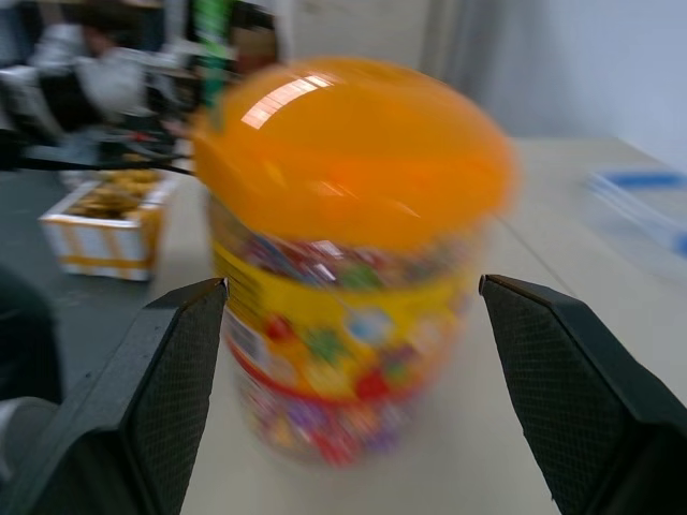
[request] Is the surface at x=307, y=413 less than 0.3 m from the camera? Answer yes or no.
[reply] Yes.
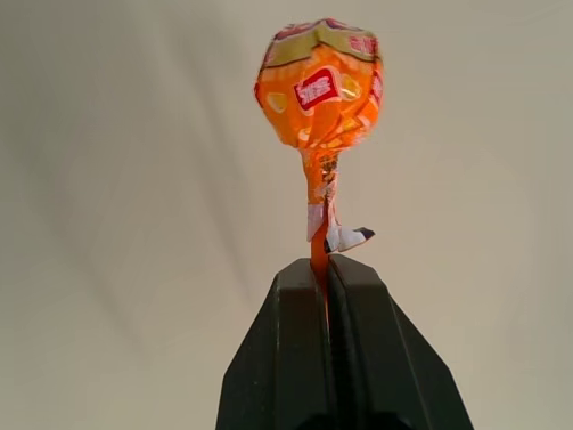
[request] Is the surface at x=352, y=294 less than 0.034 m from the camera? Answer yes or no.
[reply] No.
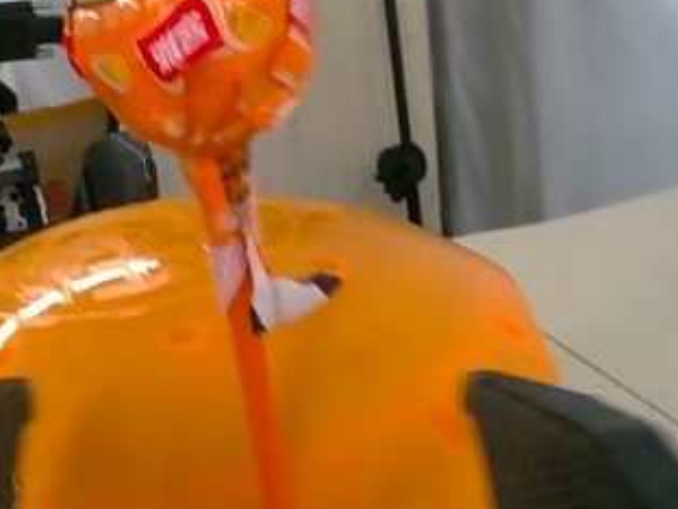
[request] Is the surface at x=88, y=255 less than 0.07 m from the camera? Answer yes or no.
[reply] No.
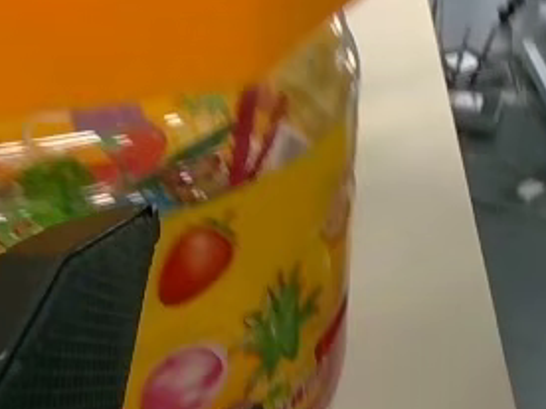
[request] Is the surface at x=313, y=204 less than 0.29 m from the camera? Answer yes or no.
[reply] Yes.
